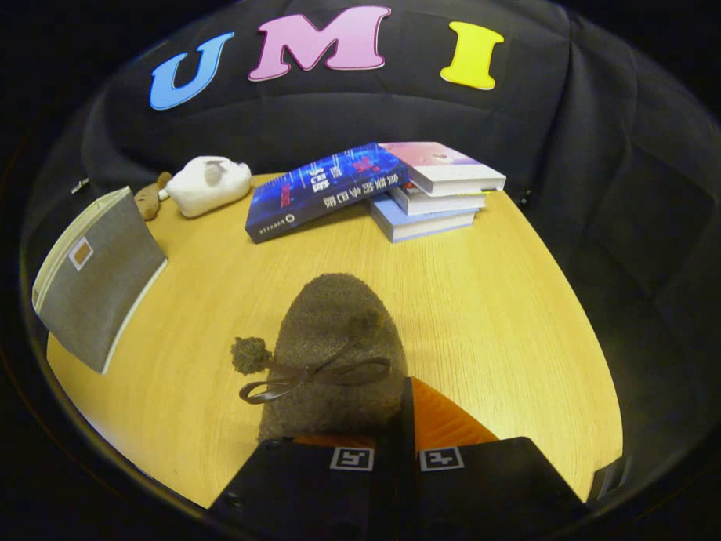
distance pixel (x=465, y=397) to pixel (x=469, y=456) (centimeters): 18.0
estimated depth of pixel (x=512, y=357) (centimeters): 23.0
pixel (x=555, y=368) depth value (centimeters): 20.9
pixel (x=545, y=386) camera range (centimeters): 19.6
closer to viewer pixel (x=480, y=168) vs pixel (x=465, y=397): pixel (x=465, y=397)
